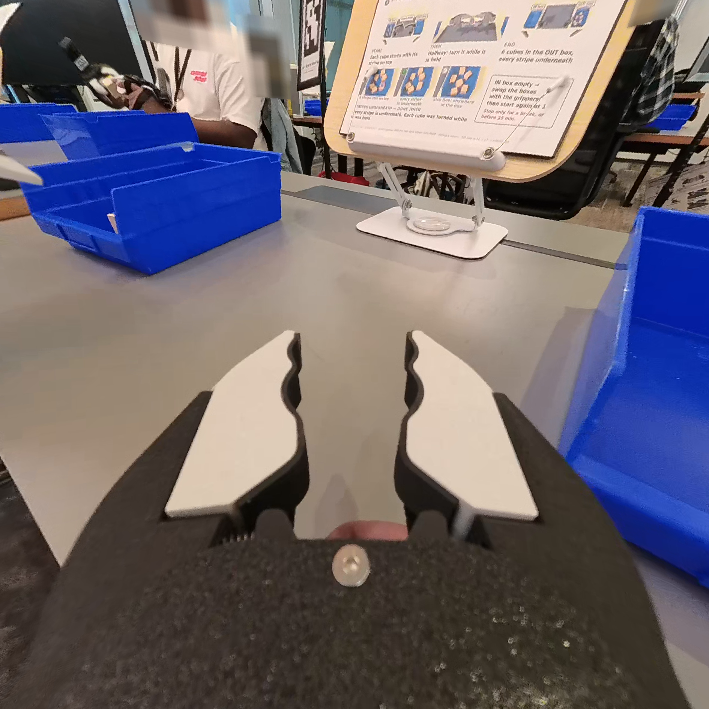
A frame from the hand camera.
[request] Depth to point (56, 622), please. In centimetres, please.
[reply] 4.5 cm.
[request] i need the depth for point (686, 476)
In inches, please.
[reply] 7.5 in.
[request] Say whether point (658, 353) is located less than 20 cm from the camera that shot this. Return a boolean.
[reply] False
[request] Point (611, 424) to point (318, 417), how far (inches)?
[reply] 8.4 in.
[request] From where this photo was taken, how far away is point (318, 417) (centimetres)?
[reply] 22.5 cm.
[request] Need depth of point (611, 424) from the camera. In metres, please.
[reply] 0.220 m.
